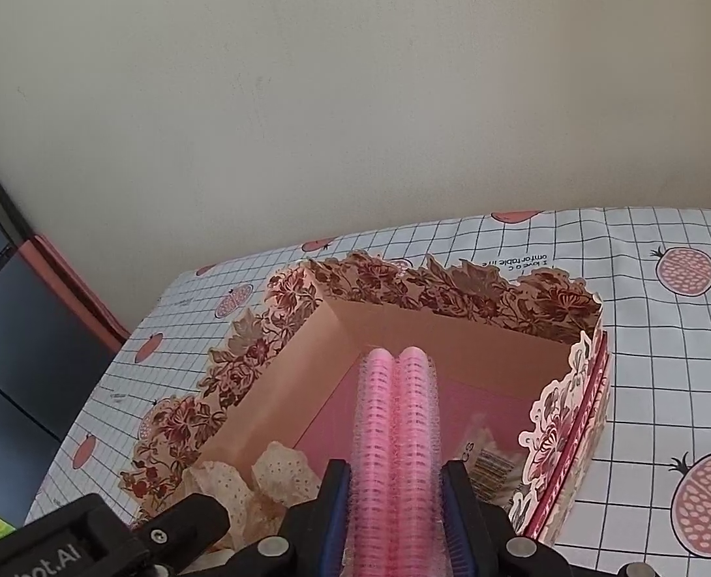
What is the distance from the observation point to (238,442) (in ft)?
0.859

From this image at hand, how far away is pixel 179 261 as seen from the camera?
75.3cm

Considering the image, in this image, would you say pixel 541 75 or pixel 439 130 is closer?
pixel 541 75

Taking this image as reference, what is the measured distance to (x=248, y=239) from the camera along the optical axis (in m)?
0.658

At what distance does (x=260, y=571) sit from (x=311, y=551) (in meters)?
0.013

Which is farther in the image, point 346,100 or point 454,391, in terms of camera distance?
point 346,100

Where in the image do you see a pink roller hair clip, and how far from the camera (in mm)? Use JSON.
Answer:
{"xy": [397, 461], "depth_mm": 108}

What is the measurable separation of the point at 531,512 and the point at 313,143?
1.601 ft

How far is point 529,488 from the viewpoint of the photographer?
0.119m

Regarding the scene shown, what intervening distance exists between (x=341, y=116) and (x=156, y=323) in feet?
1.499

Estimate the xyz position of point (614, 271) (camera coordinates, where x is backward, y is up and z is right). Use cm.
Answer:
(-30.6, 2.3, 23.0)

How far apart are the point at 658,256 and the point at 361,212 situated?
37.9 cm

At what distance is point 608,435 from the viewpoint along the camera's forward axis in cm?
20.6

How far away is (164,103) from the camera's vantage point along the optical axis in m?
0.523

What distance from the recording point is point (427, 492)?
0.101 metres

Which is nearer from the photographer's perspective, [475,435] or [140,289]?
[475,435]

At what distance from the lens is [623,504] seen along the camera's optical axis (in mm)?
169

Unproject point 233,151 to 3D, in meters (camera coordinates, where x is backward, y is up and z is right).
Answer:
(-0.548, 0.205, -0.179)
